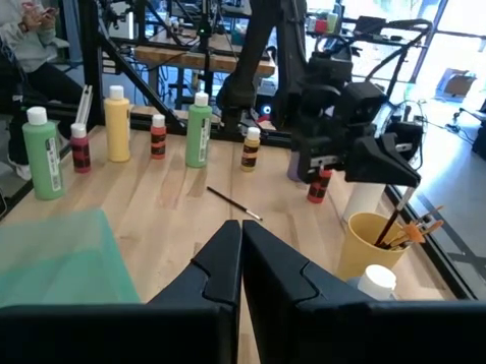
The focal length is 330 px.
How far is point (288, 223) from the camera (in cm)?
61.3
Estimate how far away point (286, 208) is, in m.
0.652
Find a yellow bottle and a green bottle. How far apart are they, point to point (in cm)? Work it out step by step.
Yellow bottle: at (117, 103), depth ≈ 66.4 cm
Green bottle: at (40, 130), depth ≈ 53.3 cm
Difference in the image plane ≈ 11.5 cm
Depth difference = 66.4 − 53.3 = 13.1 cm
Total distance = √(difference in the image plane² + depth difference²) = √(11.5² + 13.1²) = 17.4 cm
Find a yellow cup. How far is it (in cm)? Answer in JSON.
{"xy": [362, 254], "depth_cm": 43.2}
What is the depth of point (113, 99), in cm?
66.9
